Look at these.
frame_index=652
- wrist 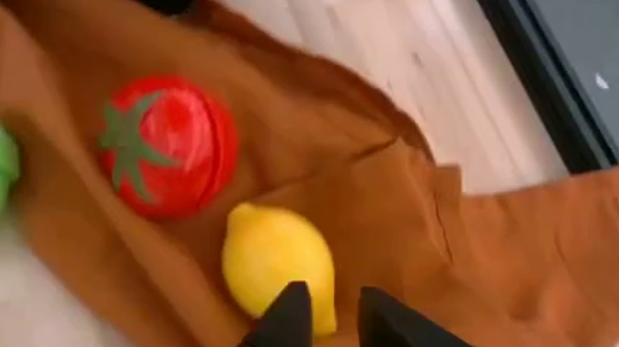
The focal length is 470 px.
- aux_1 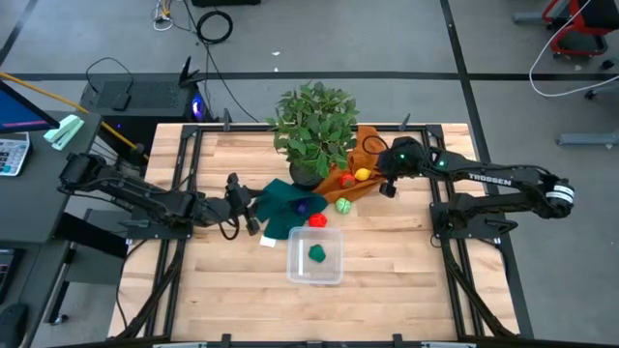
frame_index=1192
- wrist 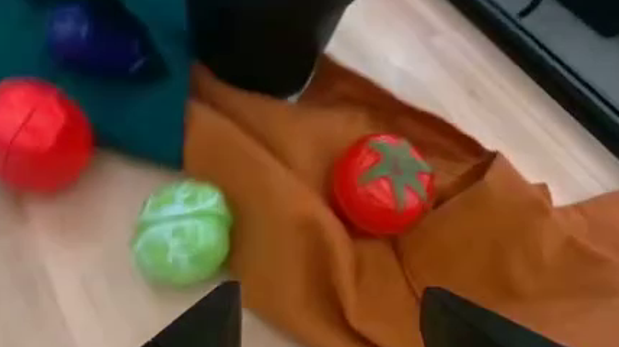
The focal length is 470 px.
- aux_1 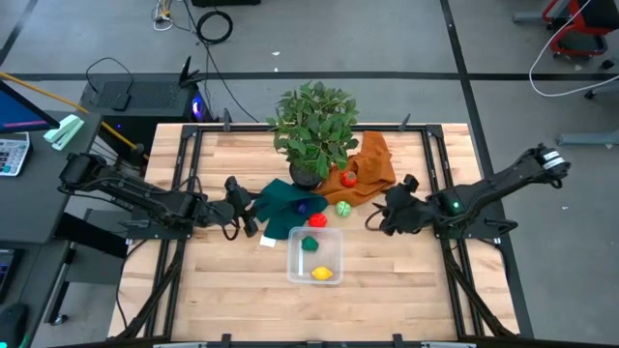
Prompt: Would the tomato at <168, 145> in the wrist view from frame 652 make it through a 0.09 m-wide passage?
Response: Yes

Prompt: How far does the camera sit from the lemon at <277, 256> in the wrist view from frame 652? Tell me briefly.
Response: It's about 0.178 m away.

